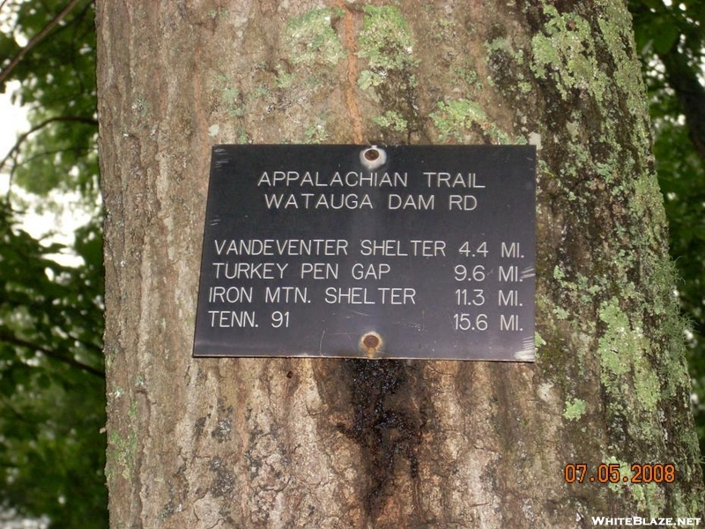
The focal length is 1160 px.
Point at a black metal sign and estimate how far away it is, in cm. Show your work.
Pixel: (368, 253)
Edges: (202, 258), (532, 250)
Size in the image = √((532 − 202)² + (258 − 250)²) = 330 px
Physical size ≈ 24.5 cm
Depth = focal length × physical size ÷ size in the image = 1160 × 24.5 ÷ 330 = 86.1 cm
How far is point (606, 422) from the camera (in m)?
0.81
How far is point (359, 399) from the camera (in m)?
0.81
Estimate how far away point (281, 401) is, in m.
0.82
